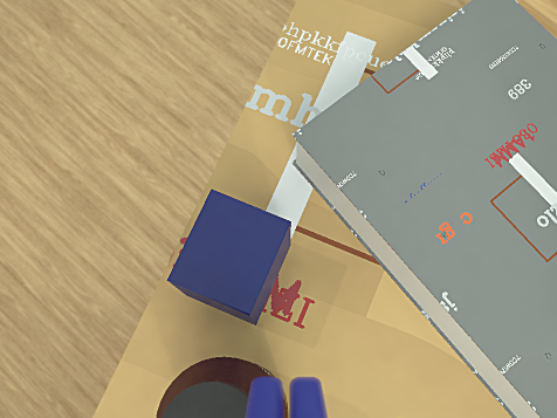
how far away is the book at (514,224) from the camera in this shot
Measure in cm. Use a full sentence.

The book at (514,224) has a depth from the camera of 24.4 centimetres.

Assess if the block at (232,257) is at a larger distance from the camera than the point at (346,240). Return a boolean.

False

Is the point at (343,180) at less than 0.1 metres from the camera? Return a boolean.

False

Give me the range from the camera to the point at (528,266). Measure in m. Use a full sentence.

The point at (528,266) is at a depth of 0.238 metres.

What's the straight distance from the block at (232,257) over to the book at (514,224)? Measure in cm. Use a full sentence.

Between the block at (232,257) and the book at (514,224), the distance is 12.7 centimetres.

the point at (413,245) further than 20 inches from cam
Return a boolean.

False

